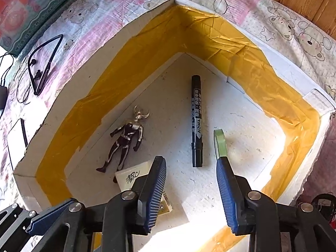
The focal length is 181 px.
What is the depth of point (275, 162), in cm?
21.0
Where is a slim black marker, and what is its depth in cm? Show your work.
Location: (196, 121)
Edges: (196, 74), (196, 167)
Apparent size = 167 - 74 = 93 px
Physical size: about 13.4 cm
Distance from the camera = focal length * physical size / apparent size = 181 * 13.4 / 93 = 26.1 cm
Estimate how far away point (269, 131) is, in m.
0.246
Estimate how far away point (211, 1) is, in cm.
33.1
